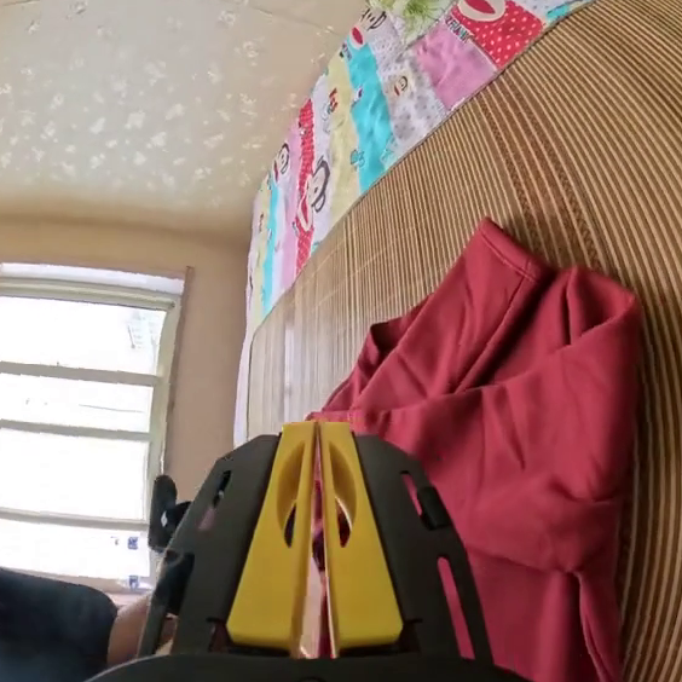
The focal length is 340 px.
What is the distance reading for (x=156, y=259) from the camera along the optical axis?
5.594 ft

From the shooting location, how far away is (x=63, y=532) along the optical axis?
48.95 inches

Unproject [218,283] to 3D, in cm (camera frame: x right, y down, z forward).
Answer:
(-66.0, -33.7, 182.6)

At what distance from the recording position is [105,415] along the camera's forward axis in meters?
1.55

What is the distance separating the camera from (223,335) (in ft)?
5.85

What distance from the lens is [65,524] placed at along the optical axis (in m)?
1.26

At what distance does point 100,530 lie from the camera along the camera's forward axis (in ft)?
4.40

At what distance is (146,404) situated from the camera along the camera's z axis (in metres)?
1.66

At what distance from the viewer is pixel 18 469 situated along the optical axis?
1240mm

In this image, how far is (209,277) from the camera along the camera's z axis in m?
1.81
